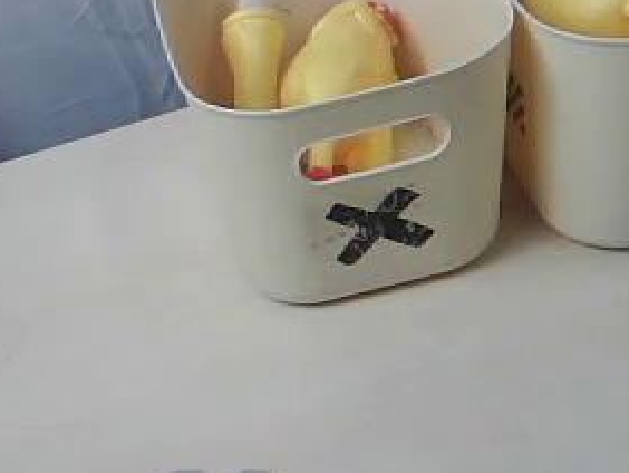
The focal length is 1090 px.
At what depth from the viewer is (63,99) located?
3.164 ft

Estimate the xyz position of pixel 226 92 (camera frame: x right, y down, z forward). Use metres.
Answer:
(-0.057, -0.093, 0.707)

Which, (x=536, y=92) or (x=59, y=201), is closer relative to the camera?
(x=536, y=92)

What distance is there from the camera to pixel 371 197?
0.584m

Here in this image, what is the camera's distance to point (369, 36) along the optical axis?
0.710 meters

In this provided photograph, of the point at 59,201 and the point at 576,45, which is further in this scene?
the point at 59,201

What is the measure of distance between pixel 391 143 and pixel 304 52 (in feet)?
0.353

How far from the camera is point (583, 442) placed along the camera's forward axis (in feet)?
1.784

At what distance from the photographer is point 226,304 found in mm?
649

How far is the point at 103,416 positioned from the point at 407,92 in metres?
0.237

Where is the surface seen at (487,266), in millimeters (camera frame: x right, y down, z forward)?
(99, 18, 648)

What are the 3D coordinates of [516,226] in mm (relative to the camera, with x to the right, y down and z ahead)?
(120, -6, 673)

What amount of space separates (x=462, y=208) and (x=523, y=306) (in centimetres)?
6.4

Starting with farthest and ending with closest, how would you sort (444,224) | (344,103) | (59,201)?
1. (59,201)
2. (444,224)
3. (344,103)

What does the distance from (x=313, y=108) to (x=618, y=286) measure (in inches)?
8.29

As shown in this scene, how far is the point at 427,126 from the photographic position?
61.5cm

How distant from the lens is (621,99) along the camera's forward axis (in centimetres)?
58.3

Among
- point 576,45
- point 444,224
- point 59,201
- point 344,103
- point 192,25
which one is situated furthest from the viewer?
point 59,201

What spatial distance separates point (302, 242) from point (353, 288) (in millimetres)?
50

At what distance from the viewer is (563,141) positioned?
615 mm

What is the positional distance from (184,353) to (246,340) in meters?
0.037

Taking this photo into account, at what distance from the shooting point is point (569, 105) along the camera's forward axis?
596mm
